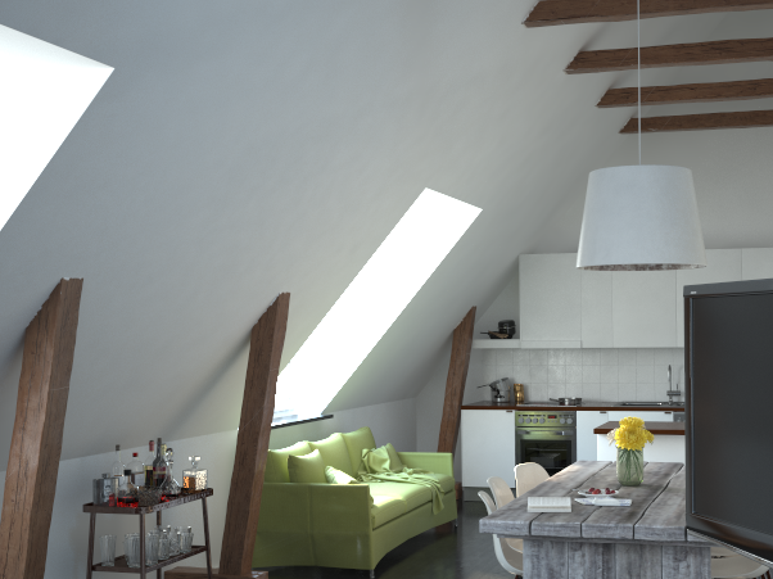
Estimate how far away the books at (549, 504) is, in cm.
535.8
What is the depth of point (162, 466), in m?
6.252
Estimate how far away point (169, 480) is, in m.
6.131
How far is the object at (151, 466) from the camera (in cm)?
648.3
